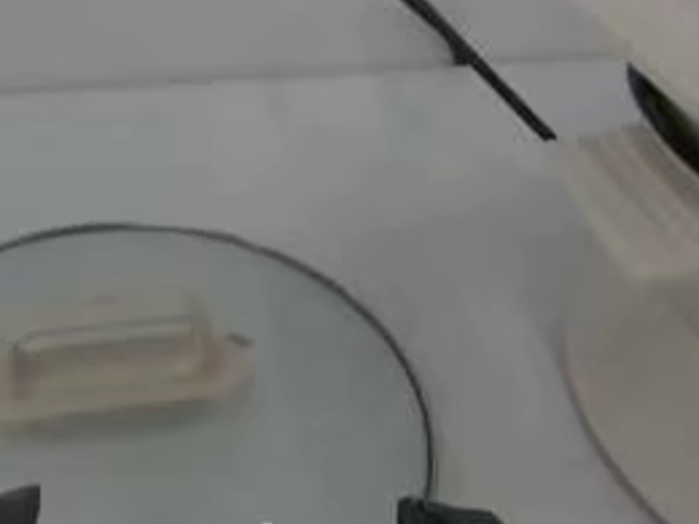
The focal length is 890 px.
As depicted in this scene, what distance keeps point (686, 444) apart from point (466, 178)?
24.4cm

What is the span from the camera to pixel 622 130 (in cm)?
34.7

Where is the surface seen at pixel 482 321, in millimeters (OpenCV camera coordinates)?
(63, 30, 457)

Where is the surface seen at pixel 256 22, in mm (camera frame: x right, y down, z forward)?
(-65, -164, 615)

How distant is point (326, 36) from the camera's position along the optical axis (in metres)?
0.64

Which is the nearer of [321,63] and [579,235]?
[579,235]

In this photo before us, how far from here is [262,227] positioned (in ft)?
1.63

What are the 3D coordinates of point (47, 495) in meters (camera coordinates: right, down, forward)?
(-0.120, 0.094, 0.335)

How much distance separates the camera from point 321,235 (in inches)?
19.54

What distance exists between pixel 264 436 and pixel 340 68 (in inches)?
13.81

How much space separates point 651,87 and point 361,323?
0.552 ft

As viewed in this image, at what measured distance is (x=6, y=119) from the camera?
1.840 feet

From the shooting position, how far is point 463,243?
1.660ft

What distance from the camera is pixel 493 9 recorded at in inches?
26.18

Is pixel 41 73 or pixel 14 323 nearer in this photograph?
pixel 14 323

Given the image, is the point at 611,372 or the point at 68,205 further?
the point at 68,205

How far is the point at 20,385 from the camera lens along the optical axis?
340 millimetres

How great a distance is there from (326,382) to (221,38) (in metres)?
0.31

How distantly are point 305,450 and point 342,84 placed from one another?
33.8cm

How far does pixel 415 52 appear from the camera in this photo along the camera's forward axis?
663 millimetres

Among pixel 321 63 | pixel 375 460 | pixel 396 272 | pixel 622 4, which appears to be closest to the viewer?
pixel 622 4

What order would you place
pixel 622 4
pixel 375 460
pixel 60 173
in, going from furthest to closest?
pixel 60 173 → pixel 375 460 → pixel 622 4
